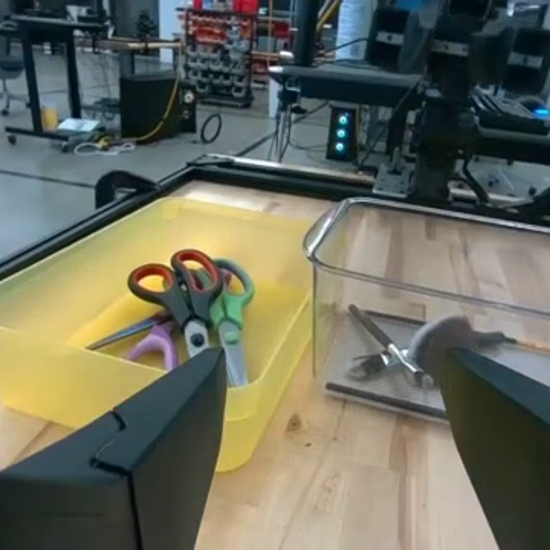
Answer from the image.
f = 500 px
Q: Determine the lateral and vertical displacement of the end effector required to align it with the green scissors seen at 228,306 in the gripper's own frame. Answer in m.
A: The alignment correction needed for the green scissors seen at 228,306 in the gripper frame is 0.063 m to the left and 0.103 m down.
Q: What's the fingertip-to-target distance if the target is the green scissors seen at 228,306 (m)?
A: Around 0.302 m, I'd say.
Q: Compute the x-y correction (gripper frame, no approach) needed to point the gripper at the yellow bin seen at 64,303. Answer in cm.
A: To line the gripper up with the yellow bin seen at 64,303 in its own frame, it should move 18.5 cm to the left and 9.0 cm down.
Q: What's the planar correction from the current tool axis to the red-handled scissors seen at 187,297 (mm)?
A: Aligning the claw with the red-handled scissors seen at 187,297 in the gripper frame takes 96 mm to the left and 95 mm down.
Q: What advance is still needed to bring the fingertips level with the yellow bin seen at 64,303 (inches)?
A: I'd say 9.9 in.
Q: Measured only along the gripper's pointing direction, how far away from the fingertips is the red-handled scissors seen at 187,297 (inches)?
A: Roughly 10.9 in ahead of the tips.
